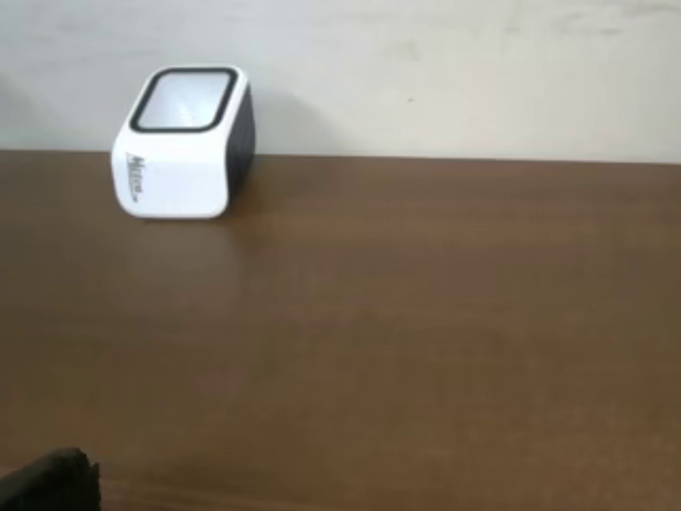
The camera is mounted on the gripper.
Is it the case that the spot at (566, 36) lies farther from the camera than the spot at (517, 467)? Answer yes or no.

Yes

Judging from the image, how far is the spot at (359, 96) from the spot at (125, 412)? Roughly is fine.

36 centimeters

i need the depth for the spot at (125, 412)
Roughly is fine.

37 centimeters

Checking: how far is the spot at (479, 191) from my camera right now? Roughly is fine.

56 centimeters

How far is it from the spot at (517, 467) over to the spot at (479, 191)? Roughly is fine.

30 centimeters

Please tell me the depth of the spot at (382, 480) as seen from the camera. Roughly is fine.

31 centimeters

